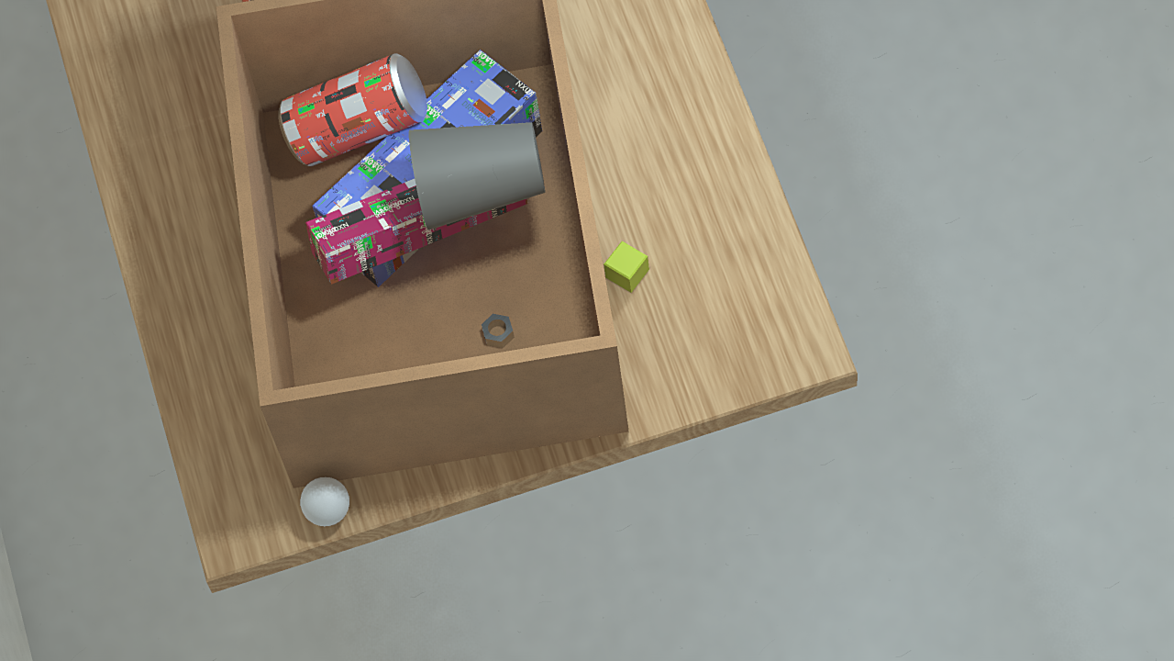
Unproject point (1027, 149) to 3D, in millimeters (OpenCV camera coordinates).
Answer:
(568, -233, 3680)

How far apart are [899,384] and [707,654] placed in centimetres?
42.5

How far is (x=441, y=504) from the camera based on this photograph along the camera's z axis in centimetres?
250.1

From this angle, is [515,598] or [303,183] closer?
[303,183]

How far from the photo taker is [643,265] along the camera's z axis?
2.569 meters

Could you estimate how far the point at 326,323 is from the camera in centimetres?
258.6

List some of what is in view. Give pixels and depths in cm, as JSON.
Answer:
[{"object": "nut", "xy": [496, 322], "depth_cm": 256.6}, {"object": "cup", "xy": [473, 169], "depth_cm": 243.3}]

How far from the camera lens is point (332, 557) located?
3492 mm

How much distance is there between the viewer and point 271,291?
2.497 meters

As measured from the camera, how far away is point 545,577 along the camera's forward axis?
3460 millimetres

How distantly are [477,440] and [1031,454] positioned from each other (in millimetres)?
1187

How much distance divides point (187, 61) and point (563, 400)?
55.8 centimetres

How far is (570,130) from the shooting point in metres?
2.464

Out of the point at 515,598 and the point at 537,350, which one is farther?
the point at 515,598

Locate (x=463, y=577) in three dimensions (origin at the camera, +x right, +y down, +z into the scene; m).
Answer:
(-0.150, 0.300, 3.468)

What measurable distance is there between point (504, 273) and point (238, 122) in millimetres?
283

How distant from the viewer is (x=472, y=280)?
259.5cm
